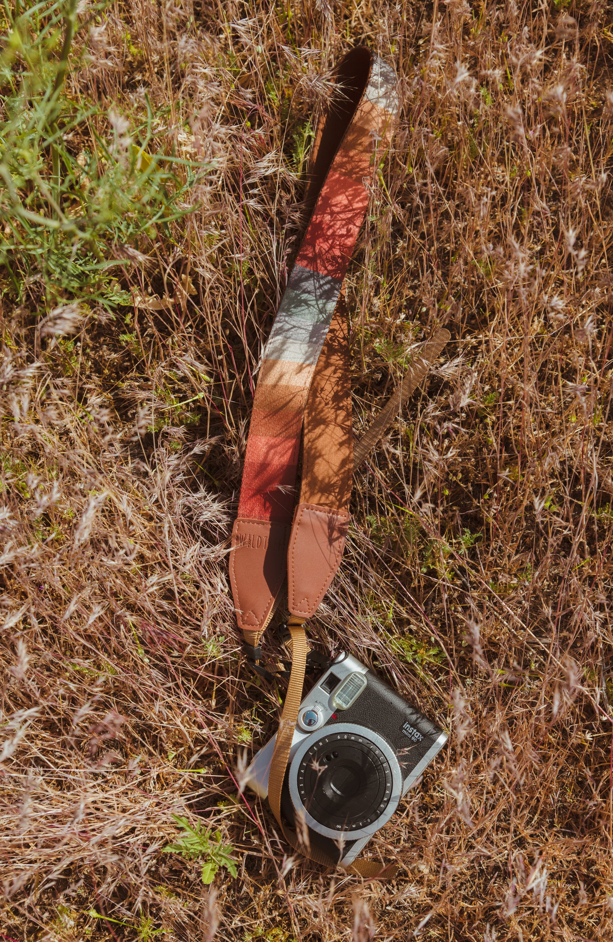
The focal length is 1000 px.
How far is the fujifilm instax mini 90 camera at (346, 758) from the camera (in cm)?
67.1
